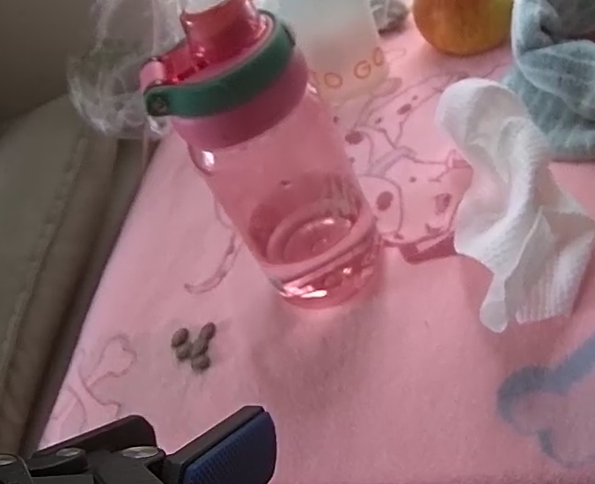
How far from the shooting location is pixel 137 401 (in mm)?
389

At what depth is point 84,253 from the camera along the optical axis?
0.59 metres

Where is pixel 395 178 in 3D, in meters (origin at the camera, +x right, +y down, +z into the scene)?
(0.063, -0.042, 0.425)

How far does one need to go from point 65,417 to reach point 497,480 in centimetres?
28.3

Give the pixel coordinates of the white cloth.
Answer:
(524, 223)

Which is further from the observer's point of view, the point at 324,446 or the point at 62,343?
the point at 62,343

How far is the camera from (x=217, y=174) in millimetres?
319

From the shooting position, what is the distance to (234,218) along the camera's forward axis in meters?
0.34

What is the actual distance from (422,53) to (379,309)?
0.25m

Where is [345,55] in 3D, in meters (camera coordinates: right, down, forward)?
(0.032, -0.138, 0.476)

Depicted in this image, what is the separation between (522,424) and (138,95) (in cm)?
41.2

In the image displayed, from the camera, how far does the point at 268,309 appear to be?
1.289 ft

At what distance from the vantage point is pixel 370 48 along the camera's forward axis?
1.584 feet

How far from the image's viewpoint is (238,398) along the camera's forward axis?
14.16 inches

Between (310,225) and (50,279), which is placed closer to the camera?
(310,225)

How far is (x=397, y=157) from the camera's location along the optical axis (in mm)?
438

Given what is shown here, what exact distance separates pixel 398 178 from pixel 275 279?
0.375 ft
